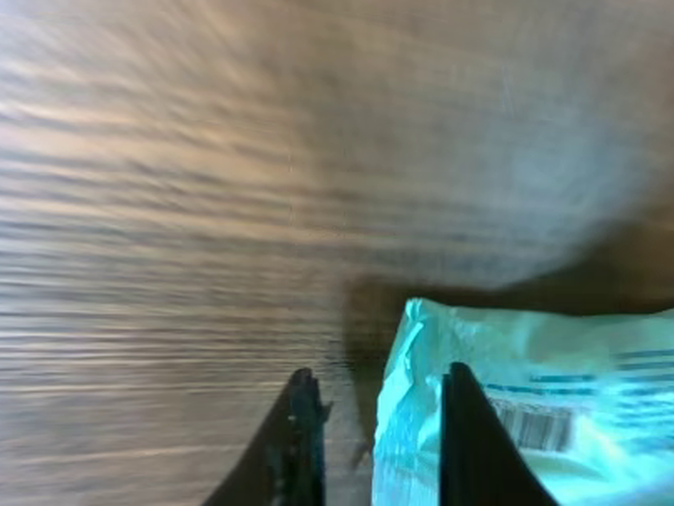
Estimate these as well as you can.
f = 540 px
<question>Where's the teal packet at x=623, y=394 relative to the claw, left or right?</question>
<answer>The answer is right.</answer>
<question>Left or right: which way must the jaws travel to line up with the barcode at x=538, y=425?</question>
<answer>Confirmed: right.</answer>
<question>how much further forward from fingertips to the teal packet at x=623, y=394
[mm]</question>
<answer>I'd say 17 mm.</answer>
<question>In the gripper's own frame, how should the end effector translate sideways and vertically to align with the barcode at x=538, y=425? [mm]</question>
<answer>You'd move 31 mm to the right and 20 mm down.</answer>
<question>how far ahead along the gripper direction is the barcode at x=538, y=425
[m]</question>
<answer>Around 0.012 m to go.</answer>
